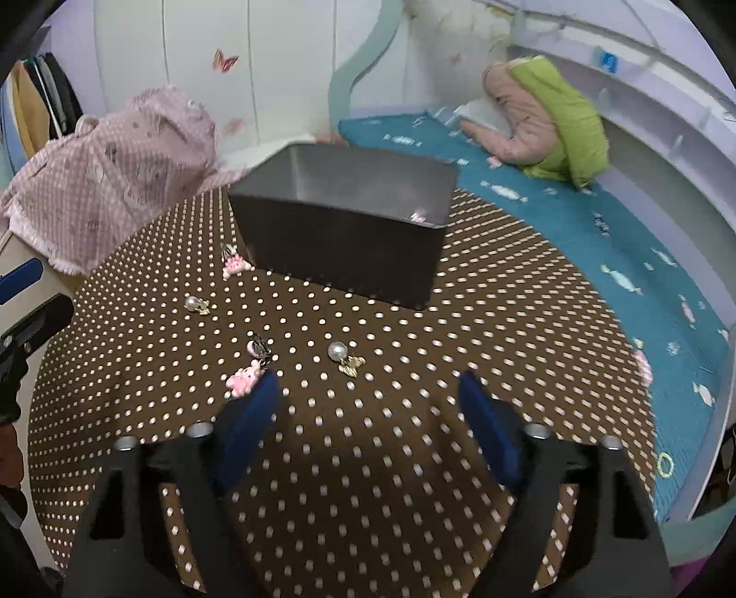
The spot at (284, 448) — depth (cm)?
13.1
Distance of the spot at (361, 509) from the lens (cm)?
11.1
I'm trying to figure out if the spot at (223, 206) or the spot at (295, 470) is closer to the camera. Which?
spot at (295, 470)
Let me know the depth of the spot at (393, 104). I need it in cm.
129.0
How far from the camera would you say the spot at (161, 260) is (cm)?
22.2
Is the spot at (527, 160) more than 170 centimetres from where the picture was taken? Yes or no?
no
